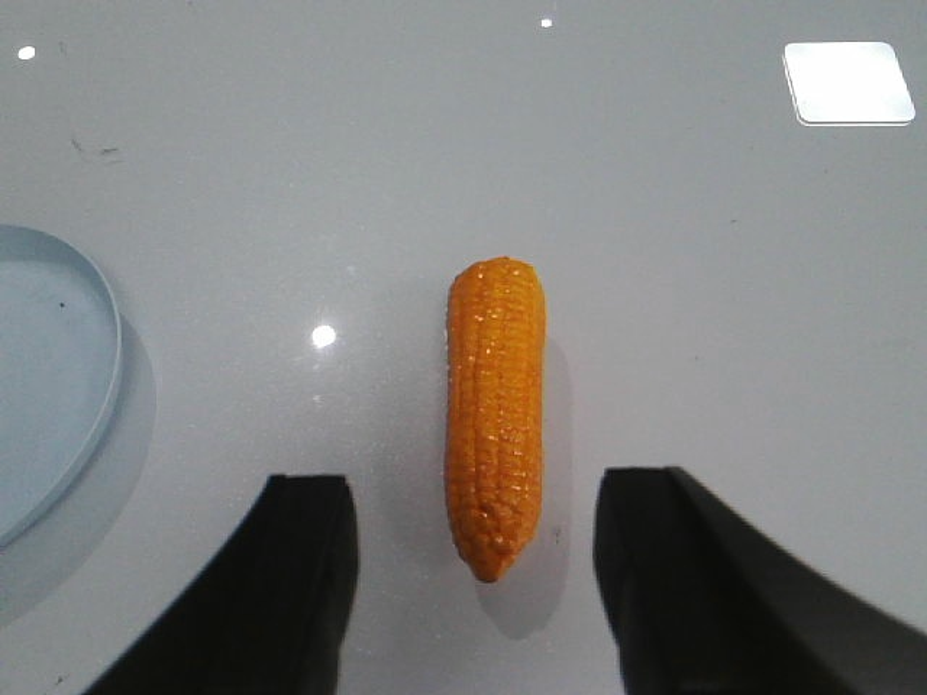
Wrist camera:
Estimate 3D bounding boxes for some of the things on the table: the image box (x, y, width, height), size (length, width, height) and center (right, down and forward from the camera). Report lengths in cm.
1. orange toy corn cob: [445, 258, 101, 324], [12.9, 3.9, 4.5], [1.2, 2.9, 29.9] cm

